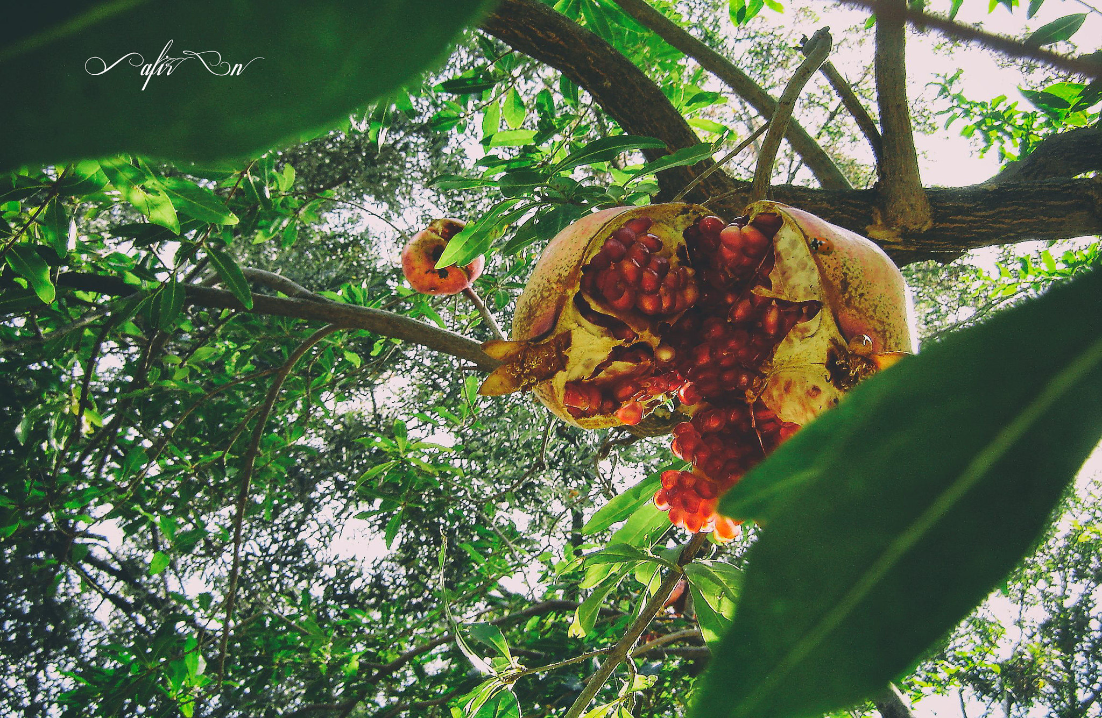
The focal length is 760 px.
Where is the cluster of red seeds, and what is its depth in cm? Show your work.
Pixel: (694, 353)
Opposite edges: (687, 229), (707, 528)
Apparent size = √((707 - 687)² + (528 - 229)²) = 300 px
True size ≈ 9.0 cm
Distance from the camera = focal length · true size / apparent size = 760 · 9.0 / 300 = 22.8 cm
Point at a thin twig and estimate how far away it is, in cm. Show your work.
Pixel: (248, 479)
Opposite edges: (218, 681), (317, 331)
Apparent size = √((317 - 218)² + (681 - 331)²) = 364 px
True size ≈ 19.9 cm
Distance from the camera = focal length · true size / apparent size = 760 · 19.9 / 364 = 41.5 cm
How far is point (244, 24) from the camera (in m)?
0.073
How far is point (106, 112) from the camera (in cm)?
7.1
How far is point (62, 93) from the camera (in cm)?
7.0
